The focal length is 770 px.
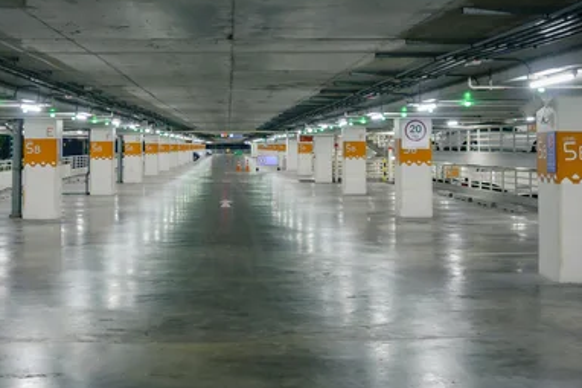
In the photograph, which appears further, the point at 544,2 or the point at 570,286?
the point at 570,286

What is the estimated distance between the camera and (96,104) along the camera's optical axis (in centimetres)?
2428

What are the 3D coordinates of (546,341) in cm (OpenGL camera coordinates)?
(285, -166, -884)

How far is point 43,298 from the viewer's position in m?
10.8

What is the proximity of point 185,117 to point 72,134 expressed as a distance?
2148 centimetres

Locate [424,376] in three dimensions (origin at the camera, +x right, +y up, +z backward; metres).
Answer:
(1.26, -1.73, -7.35)

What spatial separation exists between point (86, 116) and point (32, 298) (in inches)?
599

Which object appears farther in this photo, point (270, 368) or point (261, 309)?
point (261, 309)

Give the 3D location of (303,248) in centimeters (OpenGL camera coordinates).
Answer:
(28, -120, -1687)

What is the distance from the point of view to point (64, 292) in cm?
1135

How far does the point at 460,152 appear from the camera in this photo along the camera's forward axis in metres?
45.4

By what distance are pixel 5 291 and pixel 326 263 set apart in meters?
5.93

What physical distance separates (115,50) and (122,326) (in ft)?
17.1

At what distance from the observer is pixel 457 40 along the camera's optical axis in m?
11.7

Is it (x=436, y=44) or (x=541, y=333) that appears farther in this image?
(x=436, y=44)

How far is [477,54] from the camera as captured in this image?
12.0 m

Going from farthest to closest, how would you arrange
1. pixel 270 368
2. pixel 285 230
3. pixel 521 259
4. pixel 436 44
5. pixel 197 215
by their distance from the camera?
1. pixel 197 215
2. pixel 285 230
3. pixel 521 259
4. pixel 436 44
5. pixel 270 368

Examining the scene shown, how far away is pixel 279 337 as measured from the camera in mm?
8875

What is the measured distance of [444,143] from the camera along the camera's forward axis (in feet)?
190

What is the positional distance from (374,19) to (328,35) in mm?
1393

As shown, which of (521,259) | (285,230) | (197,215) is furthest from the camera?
(197,215)

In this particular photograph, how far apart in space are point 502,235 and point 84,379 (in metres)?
14.6

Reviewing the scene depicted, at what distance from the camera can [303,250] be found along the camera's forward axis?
16623mm
